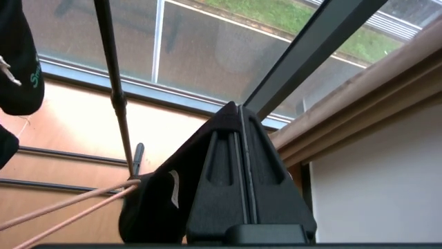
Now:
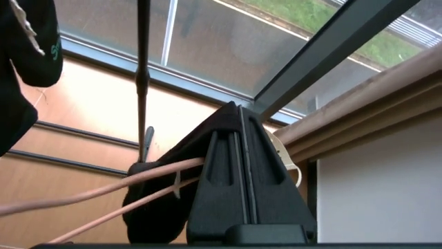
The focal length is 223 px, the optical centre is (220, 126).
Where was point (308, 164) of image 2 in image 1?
[301, 167]
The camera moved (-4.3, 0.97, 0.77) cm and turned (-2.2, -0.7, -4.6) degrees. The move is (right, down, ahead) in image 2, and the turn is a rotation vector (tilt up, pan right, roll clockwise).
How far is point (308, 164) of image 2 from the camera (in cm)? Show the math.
Match in image 1: (301, 167)
Lens distortion: small
With the camera's turn undone = (301, 167) rotated by (2.2, 0.7, 4.6) degrees = (300, 165)
Disparity in x = 300 - 308 = -8 px, too small to triangulate
Depth by eye: about 123.1 cm
